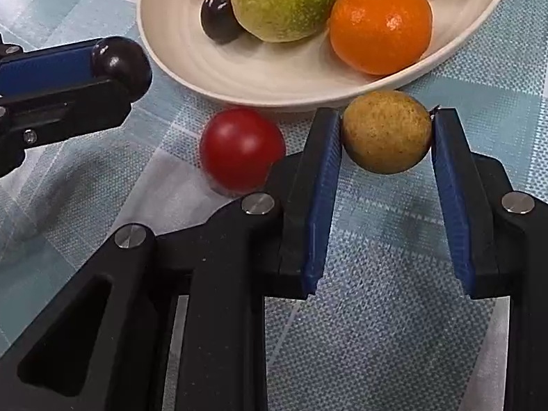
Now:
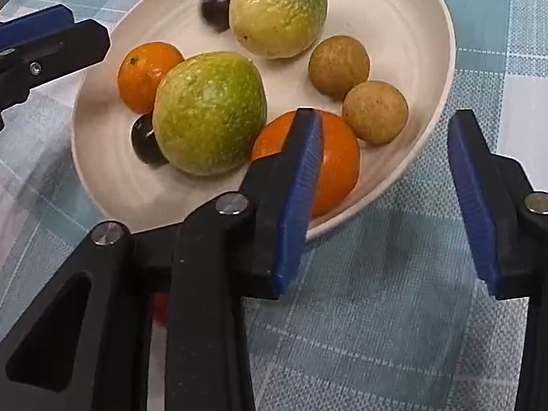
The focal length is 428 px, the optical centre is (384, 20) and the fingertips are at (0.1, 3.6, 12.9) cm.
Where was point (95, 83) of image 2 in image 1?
out of view
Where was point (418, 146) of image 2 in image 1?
[480, 22]
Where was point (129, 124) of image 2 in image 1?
[198, 3]
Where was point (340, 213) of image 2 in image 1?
[413, 64]
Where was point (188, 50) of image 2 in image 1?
out of view
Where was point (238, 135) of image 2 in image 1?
out of view
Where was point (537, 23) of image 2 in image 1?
out of view
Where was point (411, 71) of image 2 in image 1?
out of view
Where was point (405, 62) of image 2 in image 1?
out of view
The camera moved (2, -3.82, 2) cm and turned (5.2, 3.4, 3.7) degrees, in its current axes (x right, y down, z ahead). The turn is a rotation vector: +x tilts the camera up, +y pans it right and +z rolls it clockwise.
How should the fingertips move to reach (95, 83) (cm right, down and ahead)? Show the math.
In image 1: out of view, so can't triangulate
Depth ≈ 20.7 cm
Right of the camera ≈ -17.0 cm
Down from the camera ≈ 3.7 cm
Offset = (right, down, depth) − fingertips = (-17.0, 3.7, 20.7) − (0.1, 3.6, 12.9) = (-17.1, 0.1, 7.8) cm
Would closing now pinch that exact spot? no
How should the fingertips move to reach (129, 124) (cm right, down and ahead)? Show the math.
In image 1: (198, 3)
Lens distortion: too large to triangulate
Depth ≈ 20.7 cm
Right of the camera ≈ -14.6 cm
Down from the camera ≈ 5.9 cm
Offset = (right, down, depth) − fingertips = (-14.6, 5.9, 20.7) − (0.1, 3.6, 12.9) = (-14.7, 2.3, 7.8) cm
Would closing now pinch that exact spot? no
